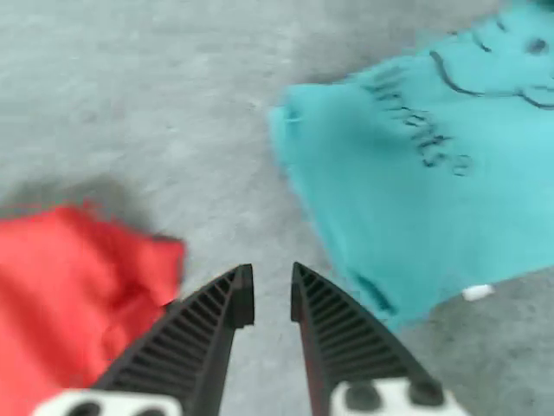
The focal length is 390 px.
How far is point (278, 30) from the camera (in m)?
0.255
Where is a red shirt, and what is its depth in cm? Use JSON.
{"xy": [61, 285], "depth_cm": 20.4}
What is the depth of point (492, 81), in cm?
23.5
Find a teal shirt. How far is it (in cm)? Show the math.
Location: (415, 173)
Opposite edges: (405, 55), (494, 282)
Size in pixels = √((494 - 405)² + (282 - 55)²) = 244 px
Real size ≈ 14.6 cm
Depth = focal length · real size / size in pixels = 390 · 14.6 / 244 = 23.3 cm
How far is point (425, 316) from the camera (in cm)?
23.3
